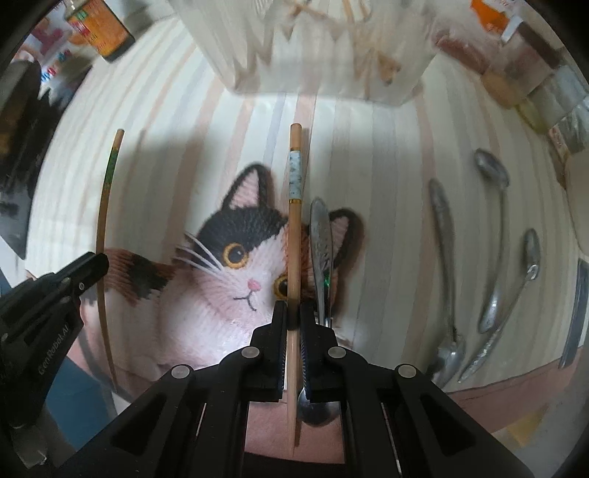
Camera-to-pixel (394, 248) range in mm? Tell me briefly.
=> The camera is separated from pixel (394, 248) by 179 mm.
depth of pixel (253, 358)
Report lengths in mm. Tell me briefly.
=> Pixel (253, 358) lies at roughly 73 mm from the camera.
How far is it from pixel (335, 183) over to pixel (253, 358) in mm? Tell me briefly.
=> The segment joining pixel (335, 183) and pixel (253, 358) has a length of 156 mm.
